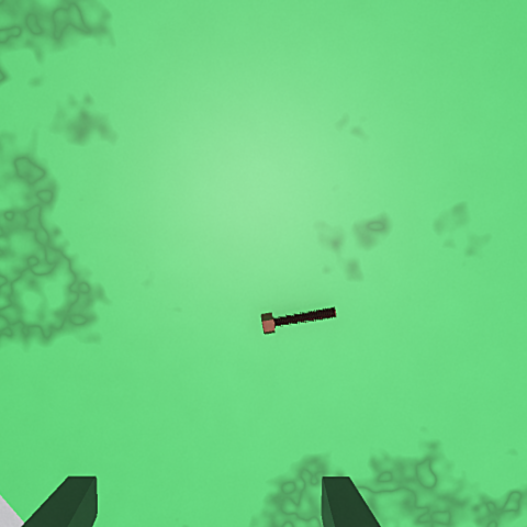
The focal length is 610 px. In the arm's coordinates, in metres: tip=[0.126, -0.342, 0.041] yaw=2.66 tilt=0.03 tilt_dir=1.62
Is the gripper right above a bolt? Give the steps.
Bolt: at (294, 318)
Where the gripper would land: (219, 398)
Offset right in the picture ≈ 0.025 m
Offset up in the picture ≈ 0.029 m
Picture right, in the arm's axes = (cos(yaw), sin(yaw)) = (cos(2.66), sin(2.66)) = (-0.886, 0.463)
Picture up, in the arm's axes = (-sin(yaw), cos(yaw)) = (-0.463, -0.886)
Move = offset right × picture right + offset up × picture up = 0.025 × (-0.886, 0.463) + 0.029 × (-0.463, -0.886) = (-0.036, -0.014) m
New position = tip + move = (0.126, -0.342) + (-0.036, -0.014) = (0.090, -0.356) m
Length of the move = √((-0.036)² + (-0.014)²) = 0.039 m
Lined up (within 0.02 m)? 0.039 ≥ 0.02, so no
